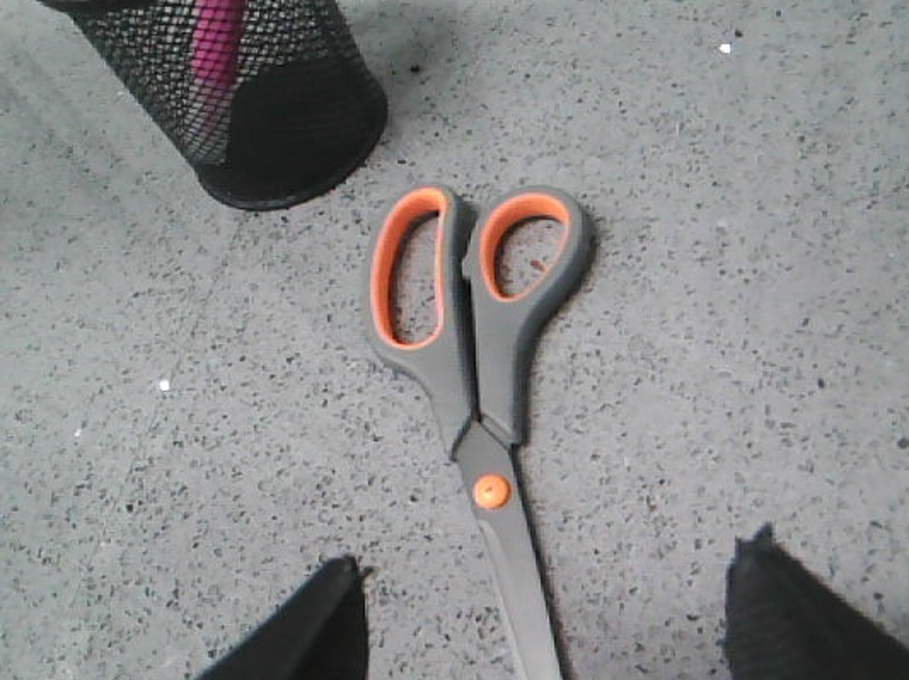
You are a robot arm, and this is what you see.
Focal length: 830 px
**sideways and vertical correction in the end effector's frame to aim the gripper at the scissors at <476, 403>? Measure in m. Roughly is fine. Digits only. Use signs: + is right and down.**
-0.02, 0.02

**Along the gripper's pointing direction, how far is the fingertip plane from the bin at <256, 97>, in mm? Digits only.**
214

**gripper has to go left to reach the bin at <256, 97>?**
yes

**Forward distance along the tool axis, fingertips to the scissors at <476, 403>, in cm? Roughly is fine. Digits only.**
14

